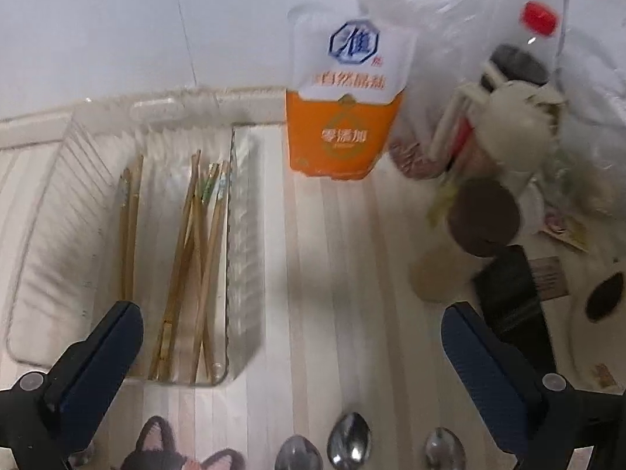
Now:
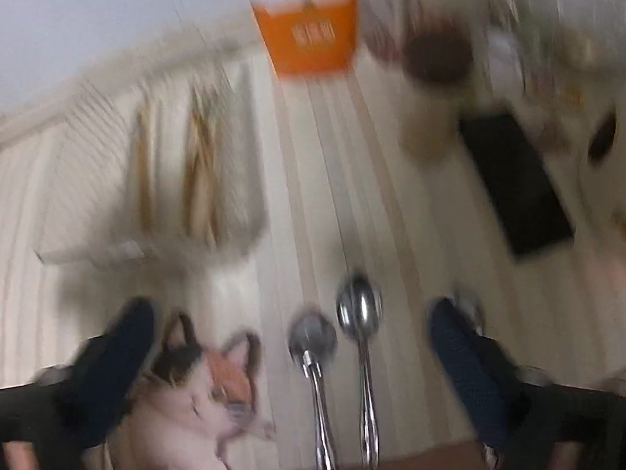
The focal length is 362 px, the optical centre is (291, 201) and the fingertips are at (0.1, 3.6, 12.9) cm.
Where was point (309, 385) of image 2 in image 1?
out of view
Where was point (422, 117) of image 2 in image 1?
[445, 261]
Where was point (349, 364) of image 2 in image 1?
out of view
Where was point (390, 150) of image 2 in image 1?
[400, 282]
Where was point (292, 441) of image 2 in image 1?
out of view
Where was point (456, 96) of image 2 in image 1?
[492, 258]
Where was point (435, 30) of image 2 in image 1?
[481, 168]
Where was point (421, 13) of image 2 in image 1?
[467, 143]
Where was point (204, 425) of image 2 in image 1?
out of view
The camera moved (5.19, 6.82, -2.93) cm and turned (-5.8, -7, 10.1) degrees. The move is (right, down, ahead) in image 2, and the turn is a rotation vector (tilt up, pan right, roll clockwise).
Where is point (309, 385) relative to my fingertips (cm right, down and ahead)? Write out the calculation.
Match in image 1: out of view, so can't triangulate
Depth: about 25.6 cm
Right of the camera: about 1.4 cm
Down from the camera: about 14.3 cm
Offset = (right, down, depth) - fingertips = (1.4, 14.3, 25.6) - (0.1, 3.6, 12.9) = (1.3, 10.7, 12.7) cm
Between the fingers? no
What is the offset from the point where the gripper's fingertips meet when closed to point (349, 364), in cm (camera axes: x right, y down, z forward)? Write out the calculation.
Match in image 1: out of view, so can't triangulate
Depth: about 25.7 cm
Right of the camera: about 4.5 cm
Down from the camera: about 12.6 cm
Offset = (right, down, depth) - fingertips = (4.5, 12.6, 25.7) - (0.1, 3.6, 12.9) = (4.4, 9.0, 12.8) cm
Between the fingers? no
